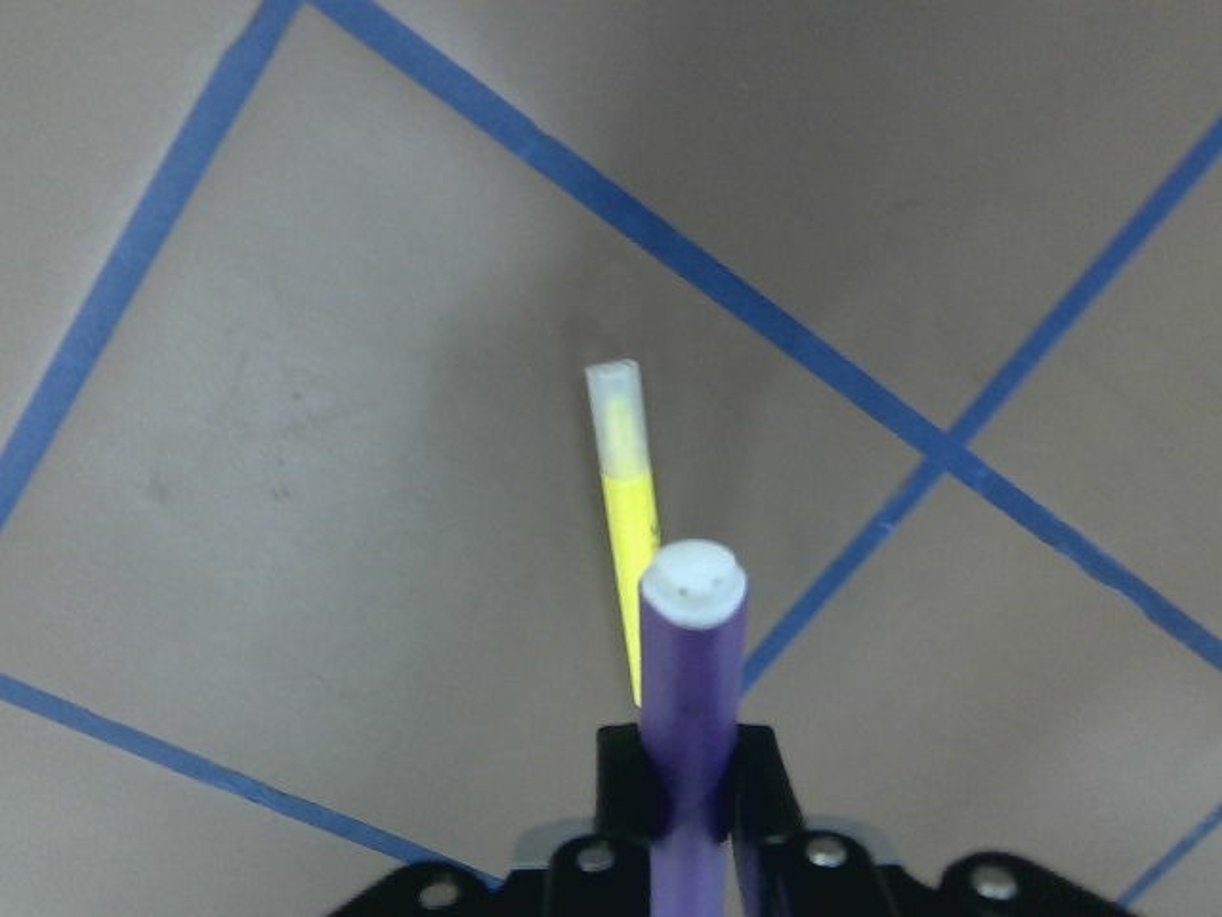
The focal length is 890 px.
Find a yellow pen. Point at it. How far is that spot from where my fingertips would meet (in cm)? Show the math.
Where the fingertips would meet: at (684, 779), depth: about 16.0 cm
Yellow pen: at (613, 383), depth: about 26.8 cm
Forward = object depth - fingertip depth = 26.8 - 16.0 = 10.8 cm
Right of the fingertips: about -1.3 cm
Down from the fingertips: about -8.1 cm
Distance = sqrt(forward^2 + right^2 + down^2) = sqrt(10.8^2 + (-1.3)^2 + (-8.1)^2) = 13.6 cm
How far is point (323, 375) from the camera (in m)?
0.261
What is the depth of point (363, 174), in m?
0.241
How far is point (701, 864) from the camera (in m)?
0.112
